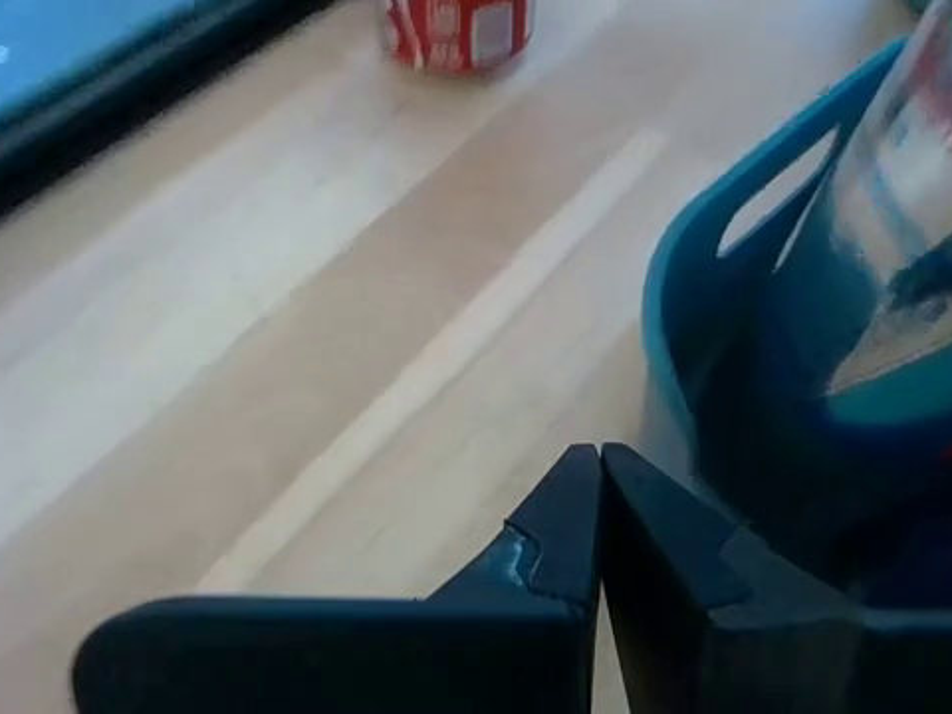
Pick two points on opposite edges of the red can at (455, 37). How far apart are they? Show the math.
Actual size: about 5.6 cm
Opposite edges: (383, 37), (528, 37)
Apparent size = 528 - 383 = 145 px
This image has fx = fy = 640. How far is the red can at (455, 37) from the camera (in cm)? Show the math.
Depth = focal length * actual size / apparent size = 640 * 5.6 / 145 = 24.7 cm
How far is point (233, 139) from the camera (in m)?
0.239
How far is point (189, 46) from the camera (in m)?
0.243
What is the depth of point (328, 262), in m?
0.214
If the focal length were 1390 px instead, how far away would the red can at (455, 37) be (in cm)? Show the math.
Depth = focal length * actual size / apparent size = 1390 * 5.6 / 145 = 53.7 cm
